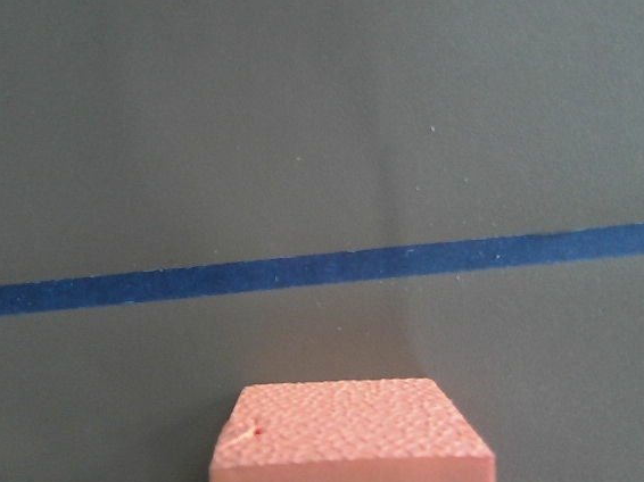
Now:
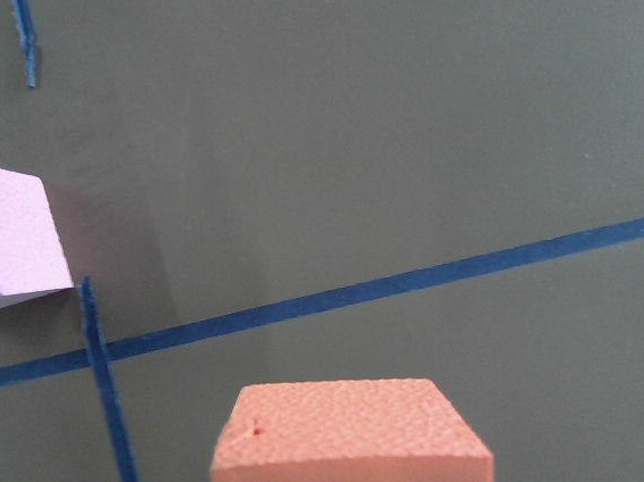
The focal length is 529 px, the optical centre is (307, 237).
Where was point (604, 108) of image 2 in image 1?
[469, 58]
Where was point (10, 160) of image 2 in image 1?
out of view
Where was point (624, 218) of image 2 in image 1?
[471, 235]
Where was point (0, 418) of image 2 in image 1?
out of view
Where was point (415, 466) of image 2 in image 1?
moved
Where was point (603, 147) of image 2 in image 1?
[458, 119]
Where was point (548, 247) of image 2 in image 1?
[349, 264]
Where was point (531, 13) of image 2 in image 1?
out of view
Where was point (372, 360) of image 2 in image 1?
[52, 405]
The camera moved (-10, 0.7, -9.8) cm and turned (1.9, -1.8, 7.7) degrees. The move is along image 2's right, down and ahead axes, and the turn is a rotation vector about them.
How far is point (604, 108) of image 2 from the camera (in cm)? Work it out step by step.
In image 1: (469, 58)
Lens distortion: small
Corrected for the turn = (469, 58) rotated by (-1.9, 1.8, -7.7) degrees = (461, 55)
Disparity in x = 461 - 604 = -143 px
Pixels from centre = 461 - 307 = 154 px
Depth = (focal length * move right - pixels from centre * move ahead) / disparity = (529 * (-10) - 154 * (-9.8)) / (-143) = (-5290 - (-1509.2)) / (-143) = -3780.8 / (-143) = 26.4 cm
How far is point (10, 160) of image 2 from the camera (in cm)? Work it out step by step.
In image 1: out of view, so can't triangulate
Depth by eye ~ 28.3 cm
